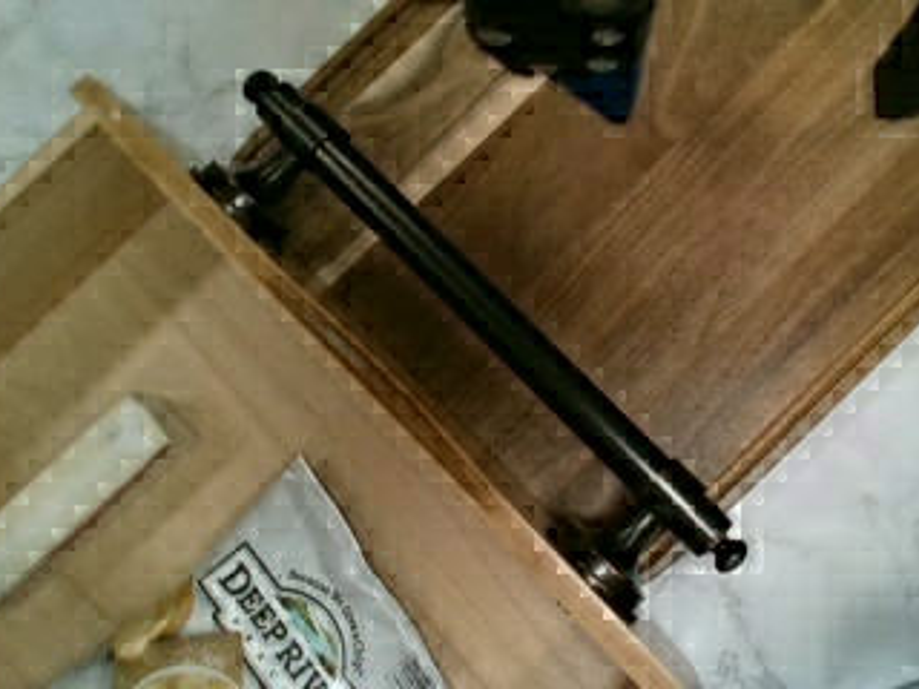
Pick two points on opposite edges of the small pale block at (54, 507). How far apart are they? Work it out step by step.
Real size ≈ 2.9 cm
Endpoints: (31, 482), (76, 530)
Size in the image = √((76 − 31)² + (530 − 482)²) = 66 px
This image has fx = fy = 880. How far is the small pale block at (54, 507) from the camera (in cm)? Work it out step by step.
Depth = focal length × real size ÷ size in the image = 880 × 2.9 ÷ 66 = 38.7 cm
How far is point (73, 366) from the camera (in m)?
0.43
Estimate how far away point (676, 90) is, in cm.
46.3
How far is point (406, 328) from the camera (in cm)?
45.1
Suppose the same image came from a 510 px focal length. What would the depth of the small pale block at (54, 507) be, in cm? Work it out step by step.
Depth = focal length × real size ÷ size in the image = 510 × 2.9 ÷ 66 = 22.4 cm
